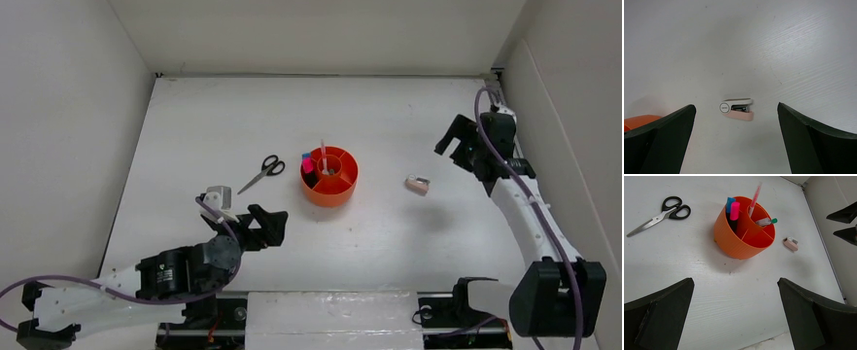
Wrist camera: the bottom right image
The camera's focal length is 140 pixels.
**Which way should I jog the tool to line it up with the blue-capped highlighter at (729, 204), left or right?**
left

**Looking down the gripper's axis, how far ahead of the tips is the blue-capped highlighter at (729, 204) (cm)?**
21.3 centimeters ahead.

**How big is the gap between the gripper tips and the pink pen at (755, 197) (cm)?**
That's about 22.9 centimeters.

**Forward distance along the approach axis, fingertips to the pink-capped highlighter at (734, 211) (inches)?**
About 7.7 inches, forward only.

